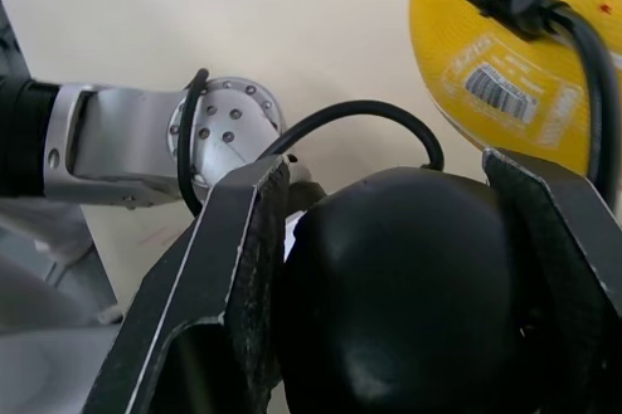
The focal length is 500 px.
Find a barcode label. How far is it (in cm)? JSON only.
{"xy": [485, 82], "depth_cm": 21.1}
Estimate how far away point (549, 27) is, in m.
0.164
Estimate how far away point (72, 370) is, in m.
0.407
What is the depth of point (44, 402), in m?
0.375
